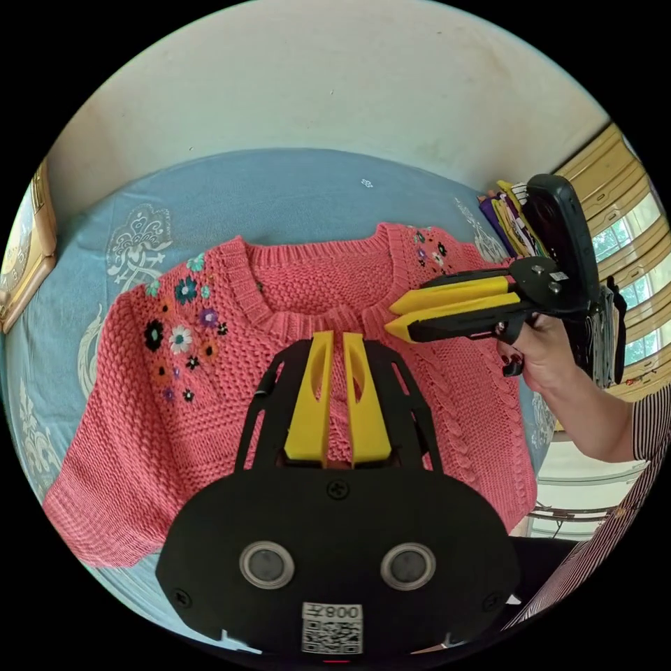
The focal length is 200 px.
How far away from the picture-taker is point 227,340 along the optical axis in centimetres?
16.0

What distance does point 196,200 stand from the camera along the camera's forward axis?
18.3 centimetres

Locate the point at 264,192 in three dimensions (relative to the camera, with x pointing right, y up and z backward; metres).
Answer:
(-0.104, 0.210, -0.220)

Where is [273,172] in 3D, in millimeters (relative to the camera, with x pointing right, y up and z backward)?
(-103, 268, -234)

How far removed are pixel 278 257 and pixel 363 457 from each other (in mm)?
203

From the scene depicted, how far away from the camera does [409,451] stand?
0.06m

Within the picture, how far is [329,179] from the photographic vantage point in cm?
26.7

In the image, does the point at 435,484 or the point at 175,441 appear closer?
the point at 435,484

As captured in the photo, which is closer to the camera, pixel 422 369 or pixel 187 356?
pixel 187 356

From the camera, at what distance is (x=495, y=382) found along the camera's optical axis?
26.1 cm

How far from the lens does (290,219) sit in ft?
0.73

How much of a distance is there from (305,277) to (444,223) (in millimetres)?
379

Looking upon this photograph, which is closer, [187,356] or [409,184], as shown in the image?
[187,356]

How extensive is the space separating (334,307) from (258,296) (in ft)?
0.26

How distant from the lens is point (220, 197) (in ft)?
0.64

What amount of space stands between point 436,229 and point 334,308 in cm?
25.7

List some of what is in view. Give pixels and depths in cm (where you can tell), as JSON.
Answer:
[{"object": "blue bed cover", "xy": [279, 189], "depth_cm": 23.0}, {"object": "pink knitted sweater", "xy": [209, 391], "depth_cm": 14.3}, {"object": "big clock", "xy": [22, 258]}]

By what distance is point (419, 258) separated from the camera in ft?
0.87
